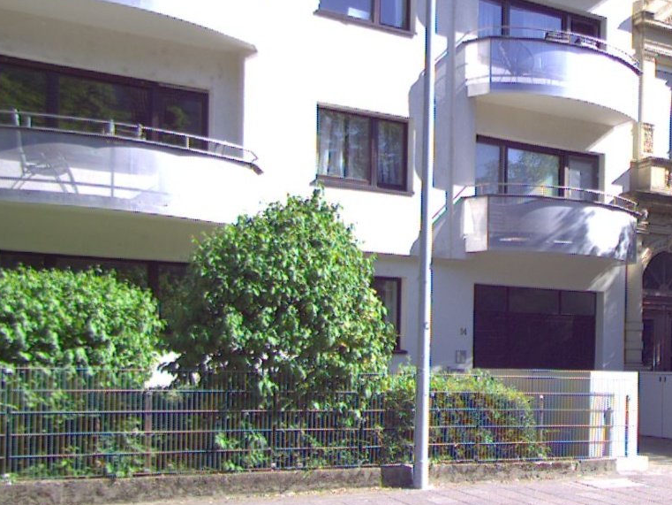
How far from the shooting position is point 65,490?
8627 millimetres

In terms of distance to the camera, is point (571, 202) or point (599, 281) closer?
point (571, 202)

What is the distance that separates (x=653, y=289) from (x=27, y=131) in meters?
13.2

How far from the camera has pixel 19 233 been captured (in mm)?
14255

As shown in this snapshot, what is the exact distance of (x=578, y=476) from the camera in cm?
1011

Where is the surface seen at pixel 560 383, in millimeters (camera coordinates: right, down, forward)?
(3096, 1722, 11663)

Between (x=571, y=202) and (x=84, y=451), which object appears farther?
(x=571, y=202)

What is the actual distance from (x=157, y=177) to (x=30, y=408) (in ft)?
17.4

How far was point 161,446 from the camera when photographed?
9772 mm

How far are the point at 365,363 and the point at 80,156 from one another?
5732mm

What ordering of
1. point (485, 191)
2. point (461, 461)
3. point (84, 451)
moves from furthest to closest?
point (485, 191), point (461, 461), point (84, 451)

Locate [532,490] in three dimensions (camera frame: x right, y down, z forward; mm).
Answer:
(2087, 2429, 8915)

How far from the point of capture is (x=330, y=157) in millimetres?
16447

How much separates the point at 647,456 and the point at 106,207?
30.2ft

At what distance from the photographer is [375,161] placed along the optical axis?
16928 millimetres

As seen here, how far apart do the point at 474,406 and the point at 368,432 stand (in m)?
1.50

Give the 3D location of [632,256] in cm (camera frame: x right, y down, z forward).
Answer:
(650, 4, 1849)

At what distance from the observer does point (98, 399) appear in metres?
9.20

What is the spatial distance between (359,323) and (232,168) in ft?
17.7

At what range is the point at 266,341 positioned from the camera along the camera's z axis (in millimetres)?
9607

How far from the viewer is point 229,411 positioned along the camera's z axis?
32.2ft

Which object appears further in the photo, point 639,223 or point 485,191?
point 639,223

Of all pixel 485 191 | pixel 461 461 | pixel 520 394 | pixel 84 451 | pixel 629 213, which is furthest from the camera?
pixel 629 213
